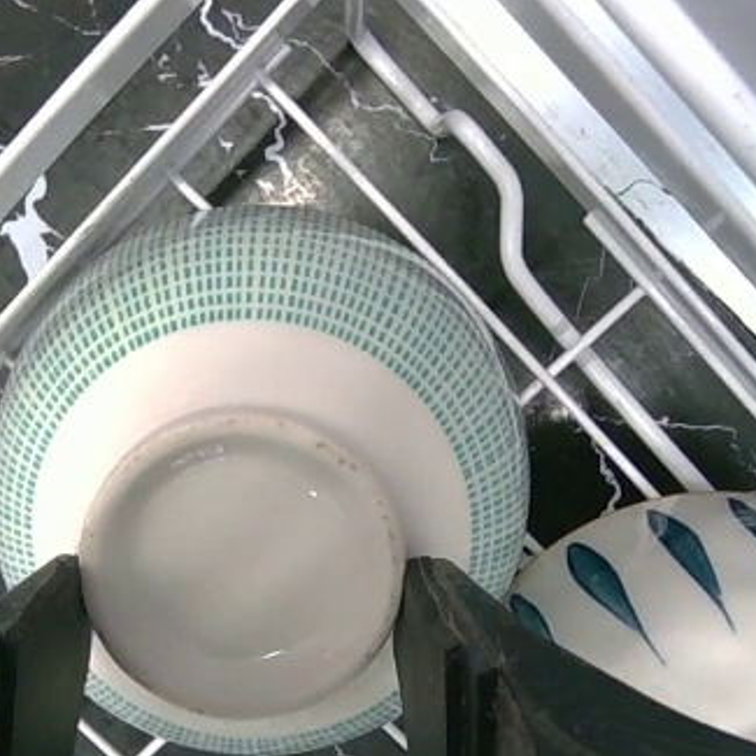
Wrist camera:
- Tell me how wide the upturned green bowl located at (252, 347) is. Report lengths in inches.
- 3.1 inches
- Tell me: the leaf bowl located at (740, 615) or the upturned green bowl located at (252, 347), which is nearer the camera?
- the upturned green bowl
